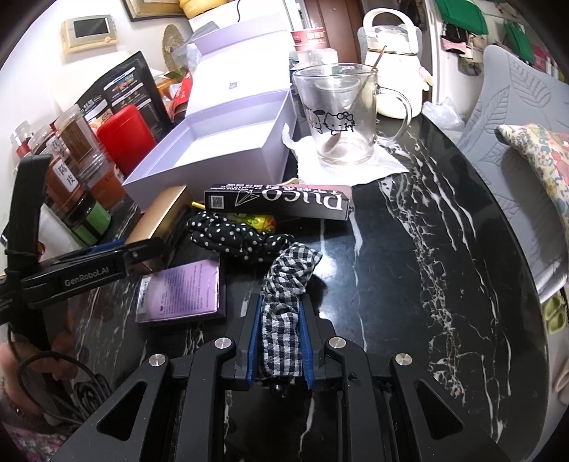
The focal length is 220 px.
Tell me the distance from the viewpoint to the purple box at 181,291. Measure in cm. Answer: roughly 16.1cm
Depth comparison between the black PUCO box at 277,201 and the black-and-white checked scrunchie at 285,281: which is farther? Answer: the black PUCO box
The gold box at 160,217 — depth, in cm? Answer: roughly 19.8cm
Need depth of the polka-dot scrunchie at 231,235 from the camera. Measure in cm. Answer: roughly 16.0cm
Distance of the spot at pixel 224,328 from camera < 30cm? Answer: yes
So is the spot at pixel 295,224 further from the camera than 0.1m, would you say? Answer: yes
